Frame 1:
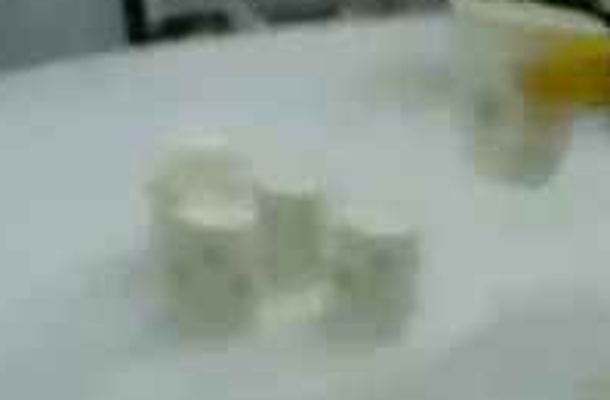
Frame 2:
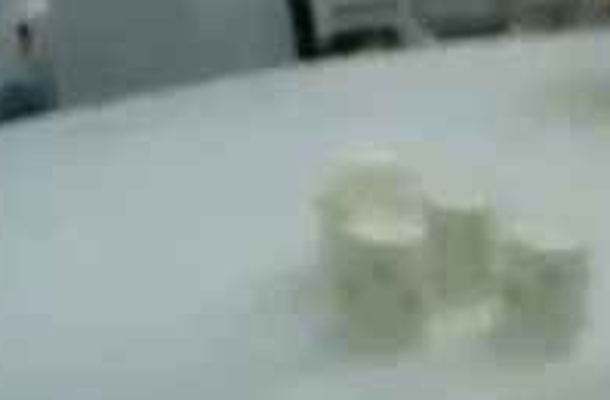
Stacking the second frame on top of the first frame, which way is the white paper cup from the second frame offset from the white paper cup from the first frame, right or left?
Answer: Right.
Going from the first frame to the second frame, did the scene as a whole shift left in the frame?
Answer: No.
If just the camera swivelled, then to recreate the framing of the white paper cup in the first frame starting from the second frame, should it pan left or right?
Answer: Right.
